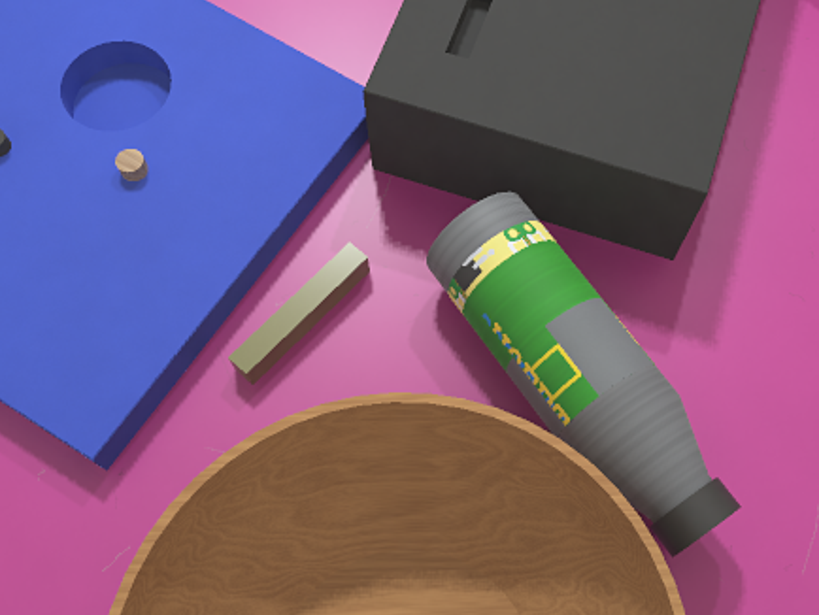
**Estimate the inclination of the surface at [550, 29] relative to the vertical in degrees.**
90 deg

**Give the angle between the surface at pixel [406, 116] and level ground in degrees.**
90 deg

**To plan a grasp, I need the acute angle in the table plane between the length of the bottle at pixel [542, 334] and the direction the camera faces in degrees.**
29 deg

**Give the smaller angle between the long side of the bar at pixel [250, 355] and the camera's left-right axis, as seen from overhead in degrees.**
47 deg

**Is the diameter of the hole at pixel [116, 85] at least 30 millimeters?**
yep

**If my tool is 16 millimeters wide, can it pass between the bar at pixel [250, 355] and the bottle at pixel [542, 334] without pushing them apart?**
yep

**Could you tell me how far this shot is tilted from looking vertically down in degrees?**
24 deg

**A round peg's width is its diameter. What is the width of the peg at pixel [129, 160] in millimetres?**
11 millimeters

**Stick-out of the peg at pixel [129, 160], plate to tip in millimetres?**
7 millimeters

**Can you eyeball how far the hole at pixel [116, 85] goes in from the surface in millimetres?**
14 millimeters

